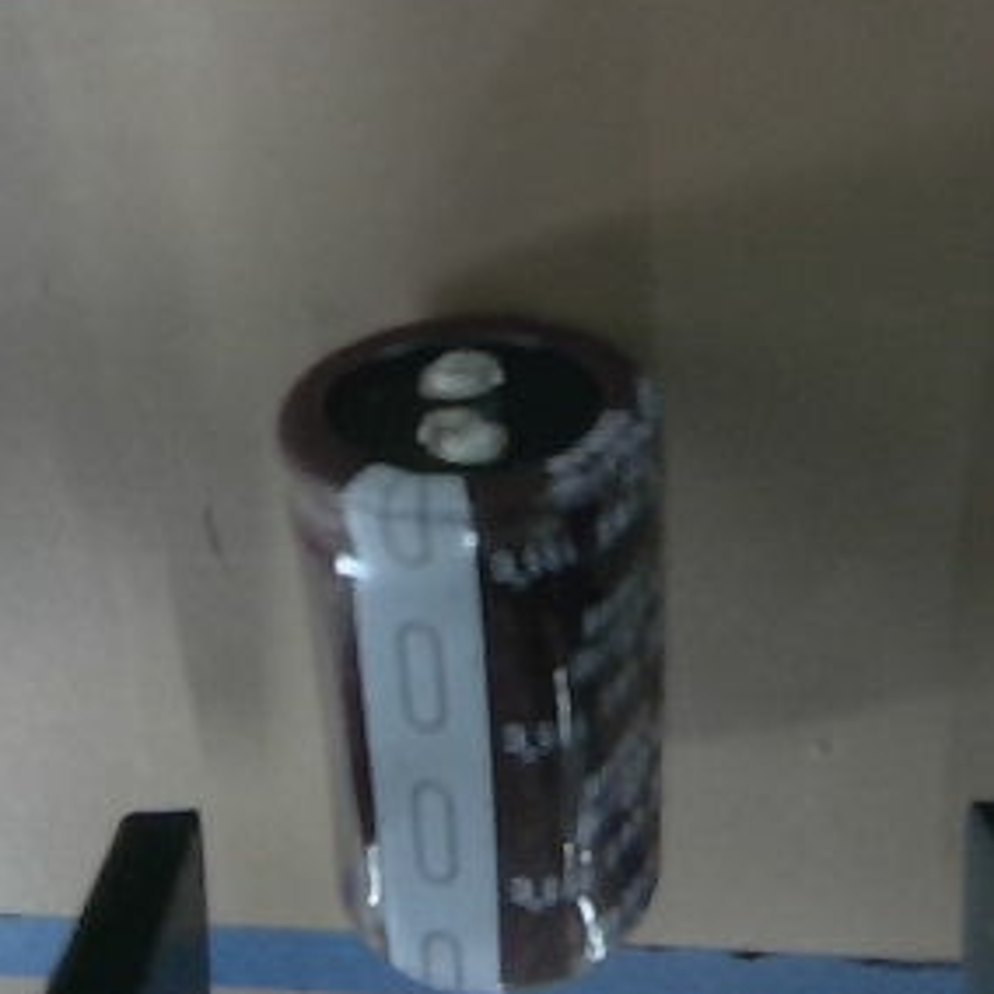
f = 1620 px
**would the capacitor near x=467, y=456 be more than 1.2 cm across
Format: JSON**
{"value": true}

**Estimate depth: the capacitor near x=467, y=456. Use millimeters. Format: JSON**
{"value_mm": 123}

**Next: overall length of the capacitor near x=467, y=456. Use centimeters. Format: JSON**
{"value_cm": 5.7}

